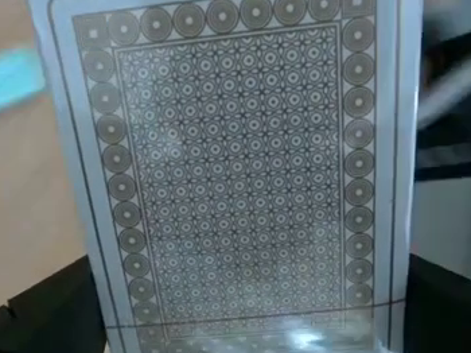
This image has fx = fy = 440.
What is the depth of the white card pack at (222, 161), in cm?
8.4
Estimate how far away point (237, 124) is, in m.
0.082
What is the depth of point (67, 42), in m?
0.078
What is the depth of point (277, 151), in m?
0.083
